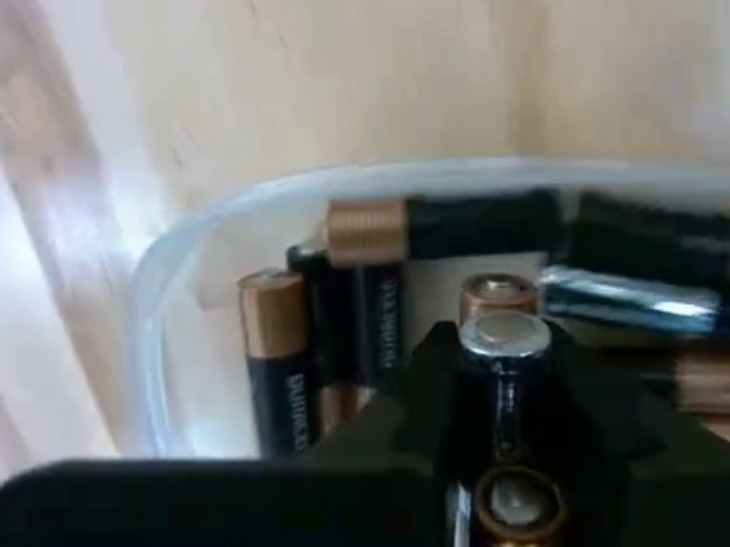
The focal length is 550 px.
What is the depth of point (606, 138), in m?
0.108
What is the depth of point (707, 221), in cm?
9.5
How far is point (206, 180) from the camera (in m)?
0.125
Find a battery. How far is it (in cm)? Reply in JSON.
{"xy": [273, 288], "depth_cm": 10.6}
